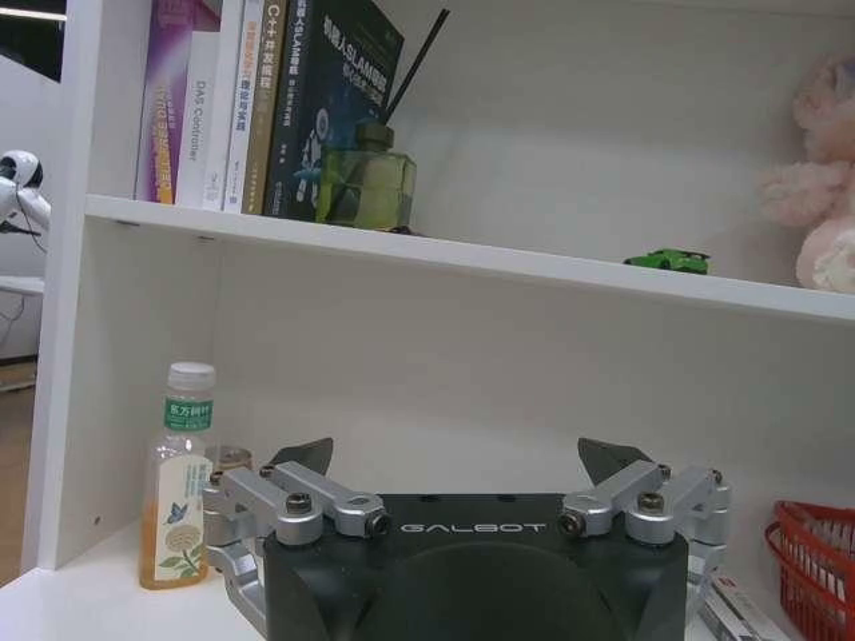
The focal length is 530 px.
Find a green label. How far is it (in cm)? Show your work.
Pixel: (182, 414)
Edge pixels: (164, 413), (209, 417)
Apparent size = sqrt((209 - 164)^2 + (417 - 413)^2) = 45 px
True size: about 3.8 cm
Distance from the camera = focal length * true size / apparent size = 530 * 3.8 / 45 = 44.8 cm
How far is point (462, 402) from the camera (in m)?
0.660
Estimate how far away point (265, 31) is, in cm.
47.2
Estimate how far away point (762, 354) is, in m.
0.613
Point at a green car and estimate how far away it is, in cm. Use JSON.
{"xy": [665, 259], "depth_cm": 44.7}
